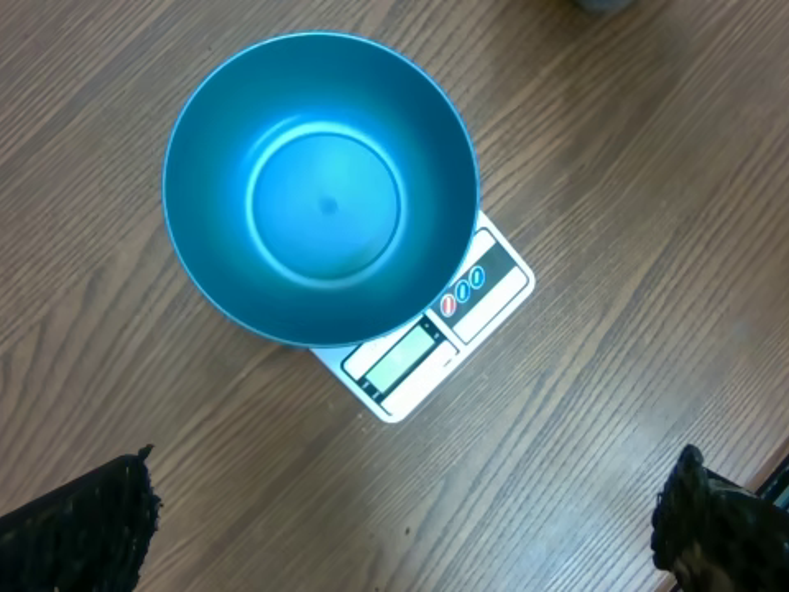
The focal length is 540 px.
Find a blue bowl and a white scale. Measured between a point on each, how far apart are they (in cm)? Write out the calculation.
Blue bowl: at (321, 175), depth ≈ 34.3 cm
White scale: at (390, 369), depth ≈ 37.6 cm
Offset in the image plane ≈ 13.6 cm
Depth offset = 37.6 - 34.3 = 3.3 cm
Distance = √(offset in the image plane² + depth offset²) = √(13.6² + 3.3²) = 14.0 cm
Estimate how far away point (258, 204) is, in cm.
33.6
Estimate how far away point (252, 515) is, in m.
0.382
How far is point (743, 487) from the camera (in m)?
0.437
